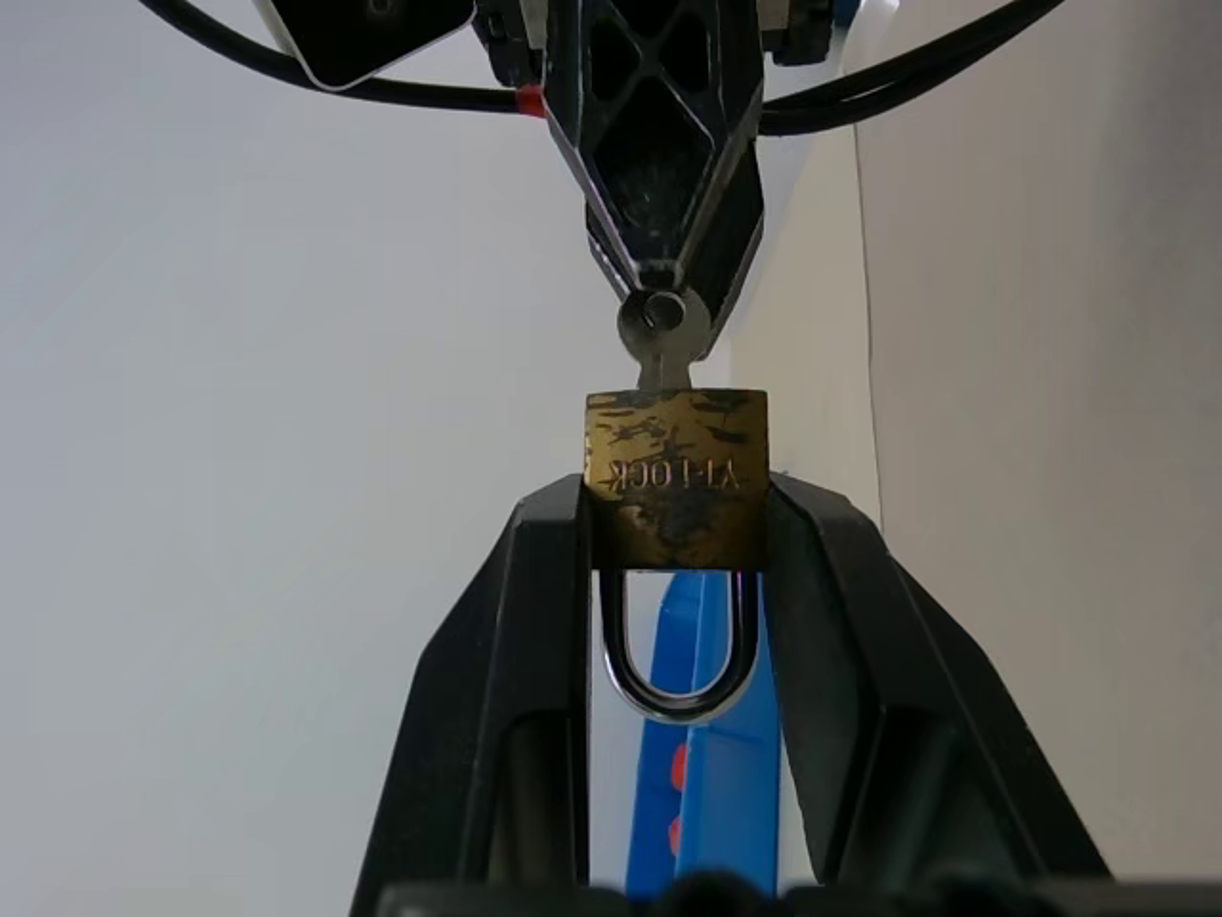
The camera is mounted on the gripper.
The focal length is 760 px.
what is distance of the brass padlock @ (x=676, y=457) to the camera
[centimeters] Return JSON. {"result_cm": 9.4}
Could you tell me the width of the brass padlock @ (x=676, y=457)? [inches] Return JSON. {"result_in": 0.9}
